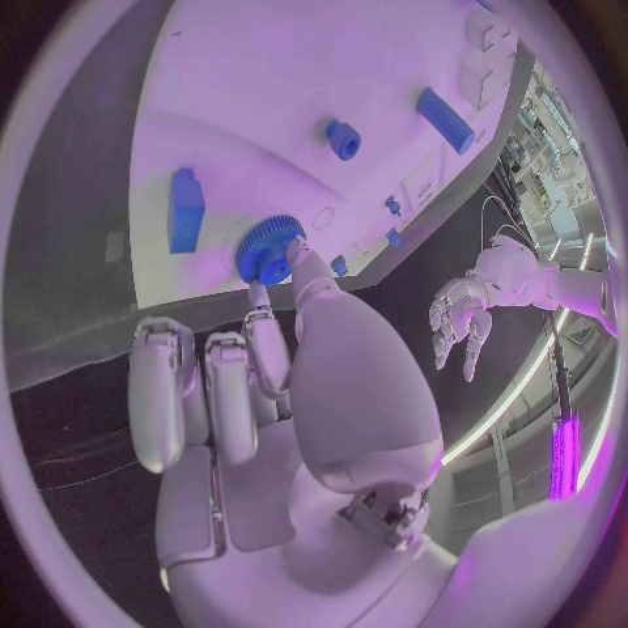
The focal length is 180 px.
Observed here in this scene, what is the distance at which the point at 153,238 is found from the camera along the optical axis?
70 millimetres

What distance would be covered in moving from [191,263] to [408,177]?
0.725ft

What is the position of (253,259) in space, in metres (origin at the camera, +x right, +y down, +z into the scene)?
(-0.040, -0.032, 0.123)

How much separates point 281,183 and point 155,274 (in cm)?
9.4

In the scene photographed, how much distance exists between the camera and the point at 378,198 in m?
0.171

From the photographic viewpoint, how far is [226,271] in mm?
137

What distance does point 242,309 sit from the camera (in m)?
0.218

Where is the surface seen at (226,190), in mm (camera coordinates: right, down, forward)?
(-43, -53, 80)

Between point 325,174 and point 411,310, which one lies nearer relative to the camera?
point 325,174

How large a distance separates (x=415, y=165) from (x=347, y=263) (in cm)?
16.6

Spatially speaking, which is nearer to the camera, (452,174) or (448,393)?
(452,174)

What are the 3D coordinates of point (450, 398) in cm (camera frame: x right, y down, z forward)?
(96.1, 45.3, 91.7)

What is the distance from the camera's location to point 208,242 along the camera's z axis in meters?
0.101

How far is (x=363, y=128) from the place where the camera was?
0.074m

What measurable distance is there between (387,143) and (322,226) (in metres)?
0.086

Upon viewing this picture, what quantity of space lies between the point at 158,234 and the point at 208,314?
0.119m

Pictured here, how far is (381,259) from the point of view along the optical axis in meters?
0.420

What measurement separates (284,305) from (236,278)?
5.61 inches

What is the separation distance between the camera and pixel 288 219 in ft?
0.398

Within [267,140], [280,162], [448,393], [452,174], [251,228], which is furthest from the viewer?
[448,393]

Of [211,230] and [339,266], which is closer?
[211,230]

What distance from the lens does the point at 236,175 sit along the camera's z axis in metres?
0.076

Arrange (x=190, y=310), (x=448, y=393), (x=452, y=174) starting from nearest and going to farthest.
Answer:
(x=190, y=310) → (x=452, y=174) → (x=448, y=393)
